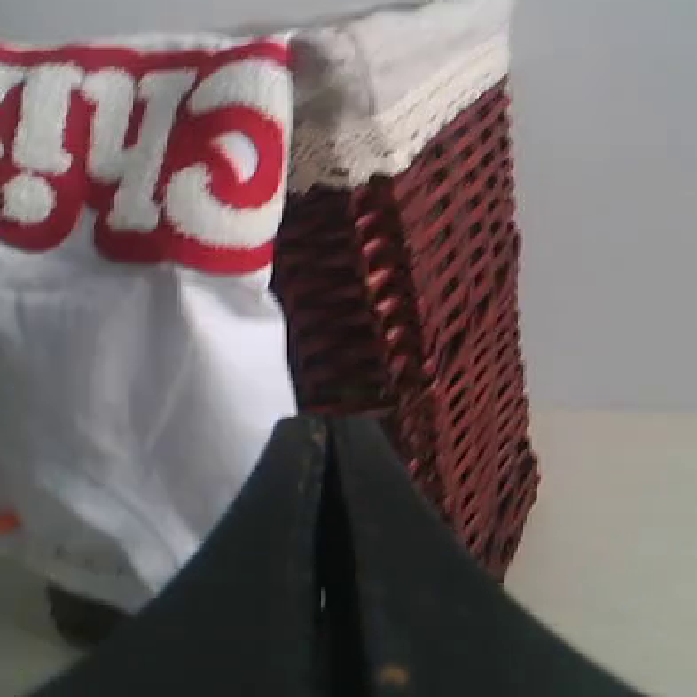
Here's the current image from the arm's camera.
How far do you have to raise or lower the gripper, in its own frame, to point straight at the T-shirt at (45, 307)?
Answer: Down by 6.7 cm.
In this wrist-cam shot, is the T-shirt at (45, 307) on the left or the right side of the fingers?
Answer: Left.
